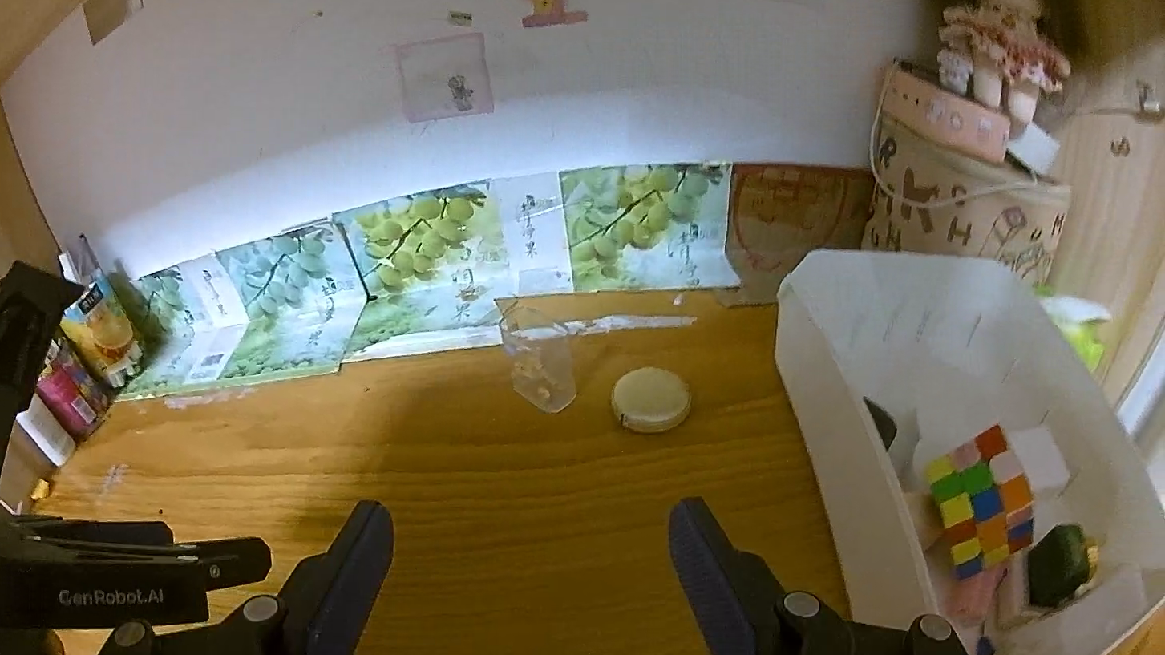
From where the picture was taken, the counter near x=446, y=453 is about 33.5cm away.
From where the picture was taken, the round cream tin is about 32.3cm away.
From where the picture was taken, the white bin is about 23.1cm away.
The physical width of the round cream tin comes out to 5.4cm.
